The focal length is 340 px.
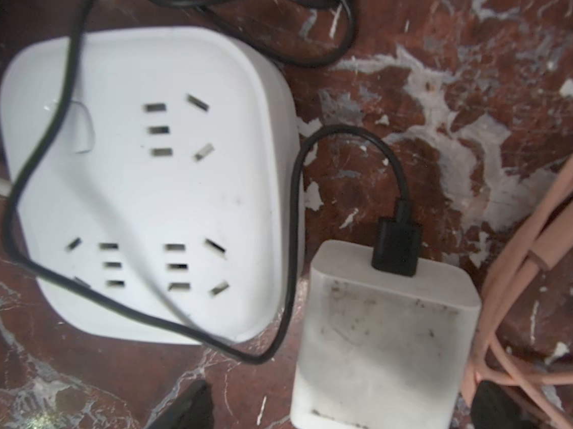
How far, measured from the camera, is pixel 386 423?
0.11 metres

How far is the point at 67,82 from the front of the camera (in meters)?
0.12

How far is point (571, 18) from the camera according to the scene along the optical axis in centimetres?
9.3

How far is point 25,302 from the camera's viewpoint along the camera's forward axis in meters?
0.19

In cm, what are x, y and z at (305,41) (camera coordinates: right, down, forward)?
(0.7, -5.8, 12.1)

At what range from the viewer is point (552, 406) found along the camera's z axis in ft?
0.38

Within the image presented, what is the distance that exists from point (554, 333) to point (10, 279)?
245mm

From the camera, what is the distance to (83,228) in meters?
0.13

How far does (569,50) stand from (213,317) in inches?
5.61

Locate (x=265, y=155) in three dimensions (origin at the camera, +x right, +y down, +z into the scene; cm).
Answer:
(-0.6, -1.6, 10.4)

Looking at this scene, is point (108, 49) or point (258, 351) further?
point (258, 351)

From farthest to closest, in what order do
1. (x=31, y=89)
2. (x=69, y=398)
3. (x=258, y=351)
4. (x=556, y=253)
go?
(x=69, y=398), (x=258, y=351), (x=31, y=89), (x=556, y=253)

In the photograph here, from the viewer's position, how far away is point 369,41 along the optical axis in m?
0.11

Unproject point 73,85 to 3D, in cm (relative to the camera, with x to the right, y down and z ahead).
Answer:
(-6.5, -3.8, 11.7)

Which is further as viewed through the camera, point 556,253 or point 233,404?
point 233,404

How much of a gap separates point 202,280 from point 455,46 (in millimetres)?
112

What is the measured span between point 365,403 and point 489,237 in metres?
0.07

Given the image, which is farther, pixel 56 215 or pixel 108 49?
pixel 56 215

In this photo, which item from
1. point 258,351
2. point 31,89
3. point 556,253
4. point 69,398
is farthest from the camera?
point 69,398

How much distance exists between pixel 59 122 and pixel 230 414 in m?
0.14

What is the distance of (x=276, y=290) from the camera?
11.3 centimetres

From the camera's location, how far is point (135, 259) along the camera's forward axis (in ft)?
0.42

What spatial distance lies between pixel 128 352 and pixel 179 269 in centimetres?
8.3
